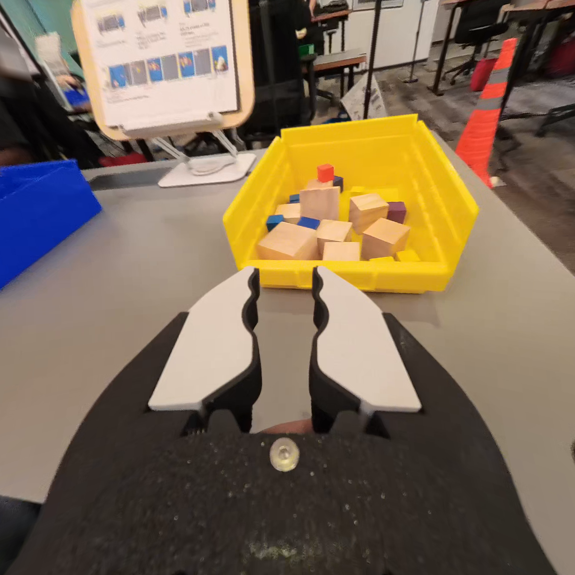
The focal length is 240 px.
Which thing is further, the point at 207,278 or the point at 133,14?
the point at 133,14

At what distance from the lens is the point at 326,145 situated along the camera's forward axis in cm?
41.0

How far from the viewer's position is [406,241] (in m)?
0.288

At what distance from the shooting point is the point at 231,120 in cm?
45.3

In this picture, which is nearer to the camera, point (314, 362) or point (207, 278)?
point (314, 362)

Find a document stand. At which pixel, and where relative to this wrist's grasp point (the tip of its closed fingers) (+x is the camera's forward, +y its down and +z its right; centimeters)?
[165,62], offset (29.9, -40.3, -22.4)

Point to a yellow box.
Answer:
(351, 277)

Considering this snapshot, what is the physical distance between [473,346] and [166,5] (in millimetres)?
688

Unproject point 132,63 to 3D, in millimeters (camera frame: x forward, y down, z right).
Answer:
(453, -421, -290)

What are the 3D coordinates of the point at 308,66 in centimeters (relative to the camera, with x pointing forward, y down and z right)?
(150.8, -137.9, 12.8)

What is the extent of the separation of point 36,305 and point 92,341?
0.149 meters

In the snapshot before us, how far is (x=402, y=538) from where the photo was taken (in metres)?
0.039

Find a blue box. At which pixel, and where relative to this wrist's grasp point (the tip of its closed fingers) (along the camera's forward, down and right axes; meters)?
(40, 205), offset (0.284, -0.135, -0.436)

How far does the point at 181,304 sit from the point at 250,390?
0.263 m

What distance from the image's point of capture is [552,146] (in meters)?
1.828

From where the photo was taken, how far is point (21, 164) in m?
1.030

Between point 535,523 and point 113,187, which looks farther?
point 113,187

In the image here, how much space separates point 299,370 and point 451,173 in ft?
0.766

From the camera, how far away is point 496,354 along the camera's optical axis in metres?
0.207

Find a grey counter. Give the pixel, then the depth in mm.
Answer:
(155,280), 347 mm

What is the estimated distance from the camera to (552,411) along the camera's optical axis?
0.174 m
